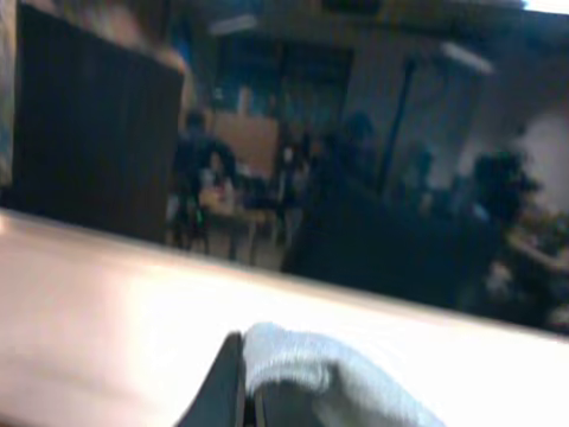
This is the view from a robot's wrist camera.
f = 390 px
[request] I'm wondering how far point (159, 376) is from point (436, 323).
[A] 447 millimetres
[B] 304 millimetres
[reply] A
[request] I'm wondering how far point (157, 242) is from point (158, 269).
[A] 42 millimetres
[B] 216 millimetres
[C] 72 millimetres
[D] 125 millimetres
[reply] D
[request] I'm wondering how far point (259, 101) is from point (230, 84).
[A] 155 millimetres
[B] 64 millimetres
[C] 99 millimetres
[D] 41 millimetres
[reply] B
